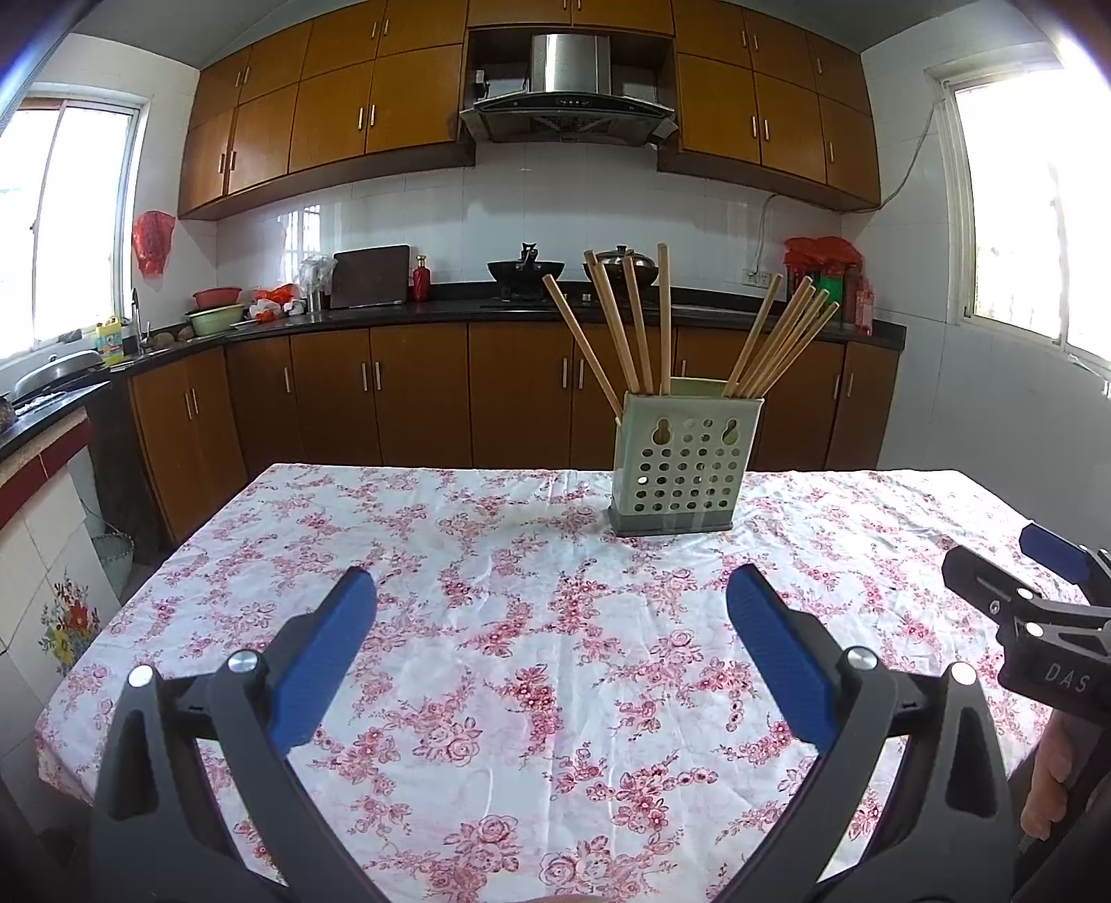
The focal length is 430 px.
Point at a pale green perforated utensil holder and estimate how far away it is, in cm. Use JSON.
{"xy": [685, 446], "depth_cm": 35.7}
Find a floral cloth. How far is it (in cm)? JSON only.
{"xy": [553, 713], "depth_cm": 21.3}
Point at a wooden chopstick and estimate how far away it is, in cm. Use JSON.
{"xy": [576, 330], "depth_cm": 30.2}
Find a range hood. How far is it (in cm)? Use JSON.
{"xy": [569, 105], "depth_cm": 119.7}
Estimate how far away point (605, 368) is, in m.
1.456
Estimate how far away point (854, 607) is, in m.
0.275
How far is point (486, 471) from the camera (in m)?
0.510
